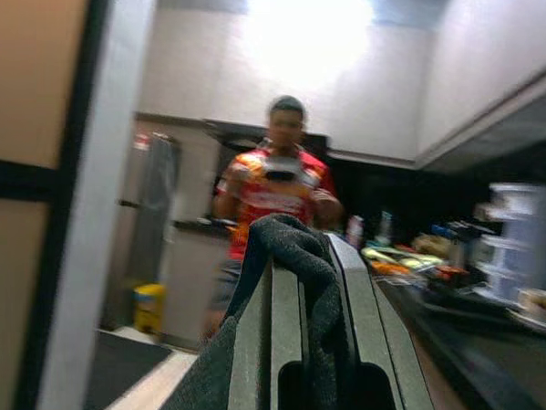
Query: Please determine how far apart the red shirt at (x=280, y=191) and the surface at (x=52, y=107) are. No need to be exact.
Result: 32 inches
Query: From where this photo was taken, how far away is the red shirt at (x=280, y=191)? No need to be exact.
Result: 57 inches
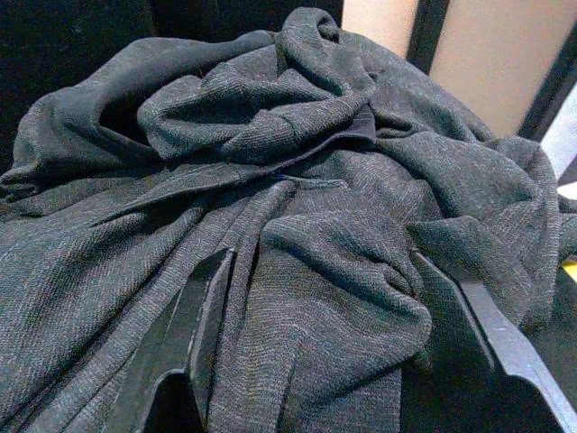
Query: Please determine how far apart the garment at (x=306, y=244) and the surface at (x=40, y=368) are. No need to be exact.
Result: 3 inches
Query: From where this photo was taken, how far away is the garment at (x=306, y=244)? No need to be exact.
Result: 4 inches
